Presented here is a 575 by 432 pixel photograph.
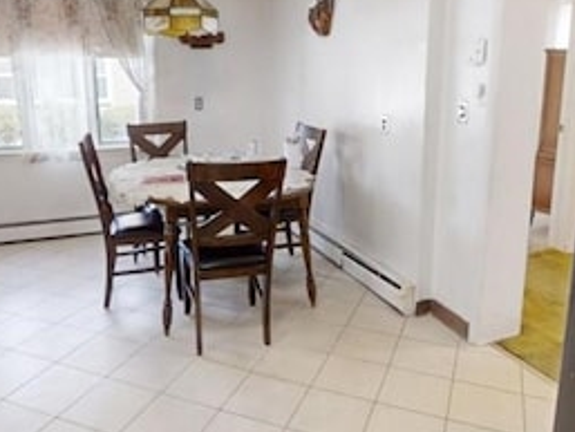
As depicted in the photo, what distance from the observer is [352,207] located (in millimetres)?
3810

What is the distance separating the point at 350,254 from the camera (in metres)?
3.81

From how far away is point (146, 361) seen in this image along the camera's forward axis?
9.15ft

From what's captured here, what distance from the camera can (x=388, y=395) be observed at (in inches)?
98.7

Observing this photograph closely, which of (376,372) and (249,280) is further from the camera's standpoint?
(249,280)

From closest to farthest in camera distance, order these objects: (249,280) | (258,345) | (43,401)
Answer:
1. (43,401)
2. (258,345)
3. (249,280)

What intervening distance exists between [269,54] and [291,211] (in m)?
2.20

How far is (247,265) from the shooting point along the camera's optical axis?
2849 mm

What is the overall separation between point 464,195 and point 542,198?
237 centimetres

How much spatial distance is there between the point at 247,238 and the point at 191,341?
0.63 meters

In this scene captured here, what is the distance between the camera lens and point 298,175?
10.8 feet

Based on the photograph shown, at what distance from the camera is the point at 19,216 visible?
453cm

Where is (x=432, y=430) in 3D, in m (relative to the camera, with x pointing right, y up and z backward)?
(0.58, -0.84, -2.27)

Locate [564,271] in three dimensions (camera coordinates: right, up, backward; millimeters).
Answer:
(1897, -368, -3837)

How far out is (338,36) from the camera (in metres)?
3.77

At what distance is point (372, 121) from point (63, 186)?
8.70ft

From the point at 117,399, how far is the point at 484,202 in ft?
6.27

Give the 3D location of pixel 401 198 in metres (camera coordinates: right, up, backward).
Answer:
(0.67, 0.11, -3.24)

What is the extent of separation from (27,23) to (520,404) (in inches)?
161

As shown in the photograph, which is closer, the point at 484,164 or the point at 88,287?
the point at 484,164

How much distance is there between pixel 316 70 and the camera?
4.15 m

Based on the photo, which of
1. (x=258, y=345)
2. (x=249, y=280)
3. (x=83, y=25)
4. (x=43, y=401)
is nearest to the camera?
(x=43, y=401)
